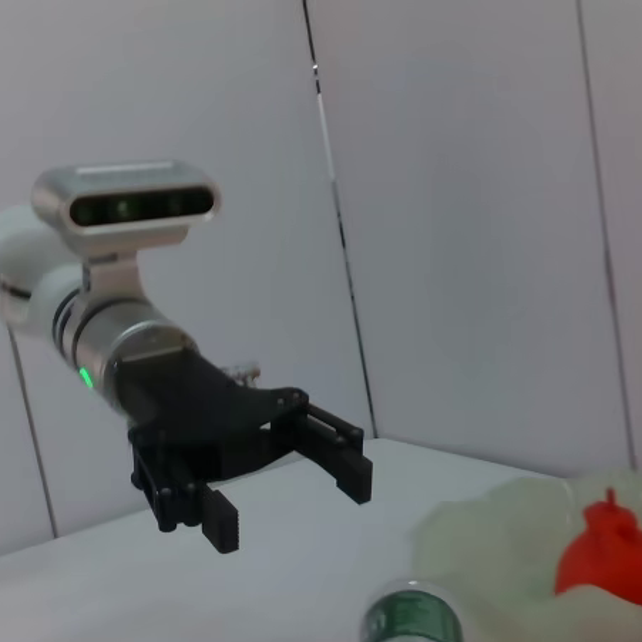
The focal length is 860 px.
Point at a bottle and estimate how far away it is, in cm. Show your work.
Location: (413, 641)
Opposite edges: (360, 634), (461, 634)
Apparent span = 461 - 360 = 101 px
Actual span ≈ 5.3 cm
Distance from the camera = focal length × actual span / apparent span = 860 × 5.3 / 101 = 45.1 cm
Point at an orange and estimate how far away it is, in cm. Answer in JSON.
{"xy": [604, 558], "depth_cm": 50.8}
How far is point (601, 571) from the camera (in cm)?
50.6
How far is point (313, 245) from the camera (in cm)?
105.0
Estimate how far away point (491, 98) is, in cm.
80.7
